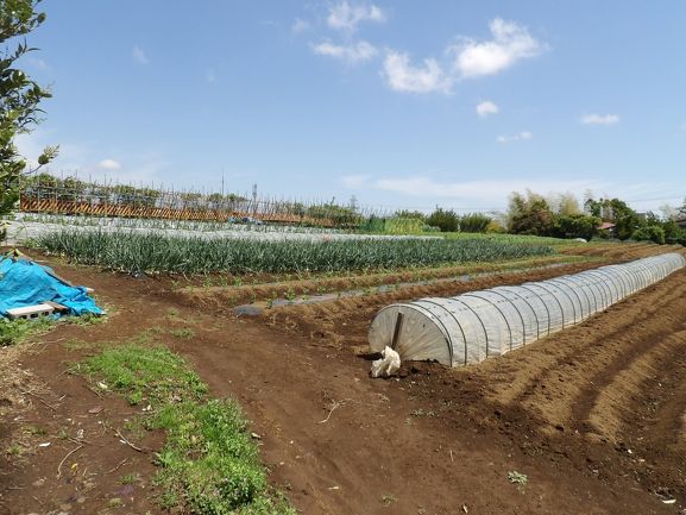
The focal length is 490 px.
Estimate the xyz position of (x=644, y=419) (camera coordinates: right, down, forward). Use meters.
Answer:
(3.60, 1.93, 6.00)

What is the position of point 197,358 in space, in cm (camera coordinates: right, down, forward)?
(-171, 119, 579)

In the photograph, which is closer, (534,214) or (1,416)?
(1,416)

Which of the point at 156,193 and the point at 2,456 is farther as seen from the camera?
the point at 156,193

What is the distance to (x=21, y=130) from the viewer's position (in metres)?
2.63

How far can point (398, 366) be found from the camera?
6.21 metres

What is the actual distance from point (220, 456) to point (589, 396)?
4775 millimetres

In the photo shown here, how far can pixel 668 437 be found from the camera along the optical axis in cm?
535

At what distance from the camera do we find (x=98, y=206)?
24372 mm

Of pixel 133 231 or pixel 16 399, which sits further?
pixel 133 231

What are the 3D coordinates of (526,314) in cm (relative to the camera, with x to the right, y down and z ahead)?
(292, 91, 797)

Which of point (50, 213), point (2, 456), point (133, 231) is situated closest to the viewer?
point (2, 456)

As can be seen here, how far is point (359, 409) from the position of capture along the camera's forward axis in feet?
17.1

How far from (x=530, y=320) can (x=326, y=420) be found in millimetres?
4524

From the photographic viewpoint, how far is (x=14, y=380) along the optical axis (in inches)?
169

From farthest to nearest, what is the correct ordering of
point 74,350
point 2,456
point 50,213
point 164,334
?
1. point 50,213
2. point 164,334
3. point 74,350
4. point 2,456

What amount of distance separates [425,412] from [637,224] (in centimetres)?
6154

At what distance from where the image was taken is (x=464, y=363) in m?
6.41

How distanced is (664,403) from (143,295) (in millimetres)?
8052

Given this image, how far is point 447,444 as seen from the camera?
4756 millimetres

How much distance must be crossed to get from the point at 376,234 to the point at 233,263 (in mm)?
17033

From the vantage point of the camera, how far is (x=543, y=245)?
33.0 metres

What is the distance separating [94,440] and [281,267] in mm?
8593
